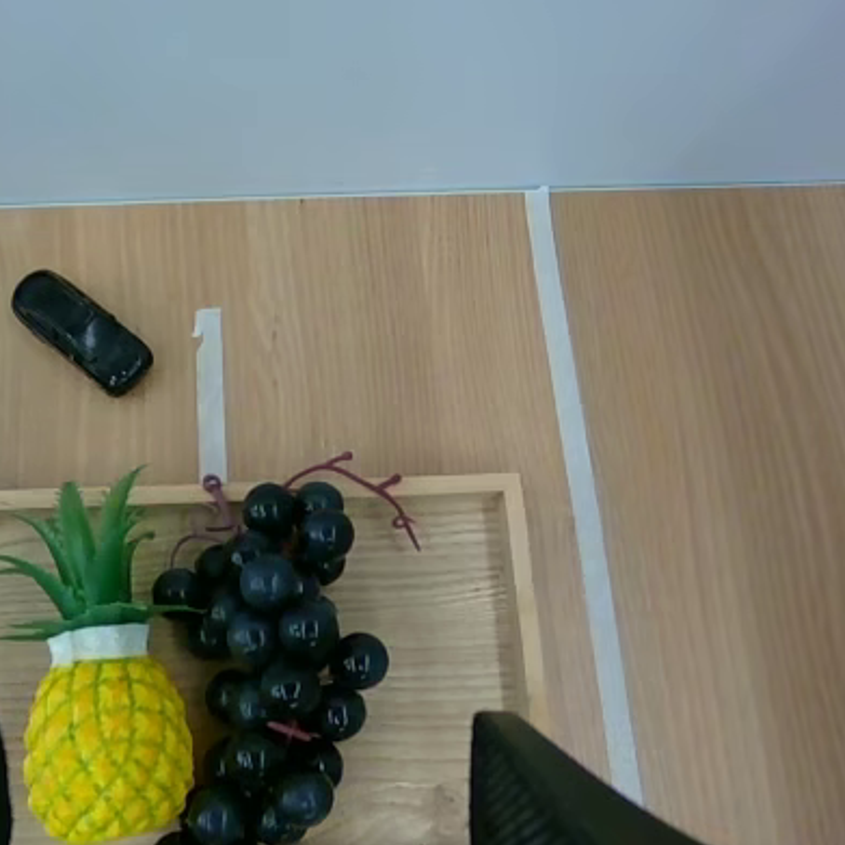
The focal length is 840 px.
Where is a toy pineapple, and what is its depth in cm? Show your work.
Location: (106, 740)
Endpoints: (57, 515), (122, 835)
Apparent size = sqrt((122 - 57)**2 + (835 - 515)**2) = 327 px
Physical size ~ 11.3 cm
Distance from the camera = focal length * physical size / apparent size = 840 * 11.3 / 327 = 29.0 cm
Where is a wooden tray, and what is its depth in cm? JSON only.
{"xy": [452, 610], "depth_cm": 35.3}
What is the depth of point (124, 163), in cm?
38.0
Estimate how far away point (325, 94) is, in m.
0.345
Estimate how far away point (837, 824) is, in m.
0.346
